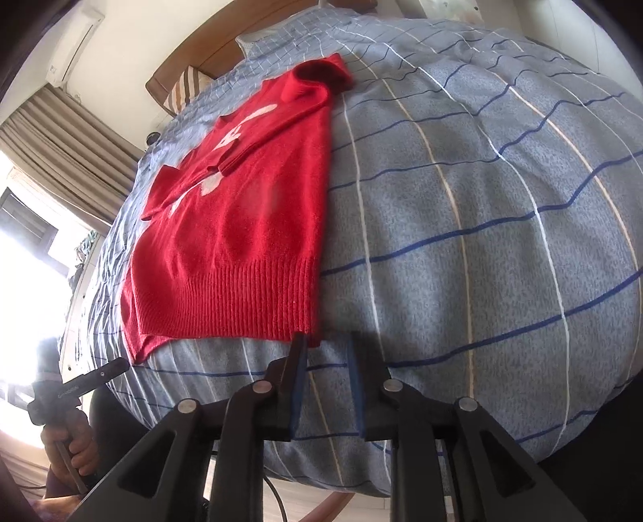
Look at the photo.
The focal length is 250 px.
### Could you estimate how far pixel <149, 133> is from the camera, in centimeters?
Roughly 164.9cm from the viewpoint.

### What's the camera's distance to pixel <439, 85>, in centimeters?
15.3cm, roughly.

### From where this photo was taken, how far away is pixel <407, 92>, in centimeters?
It's about 16.6cm away.

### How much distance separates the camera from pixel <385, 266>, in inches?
About 4.5in from the camera.

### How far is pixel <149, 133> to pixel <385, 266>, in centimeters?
About 269.6cm.

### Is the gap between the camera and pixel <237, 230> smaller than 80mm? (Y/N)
N

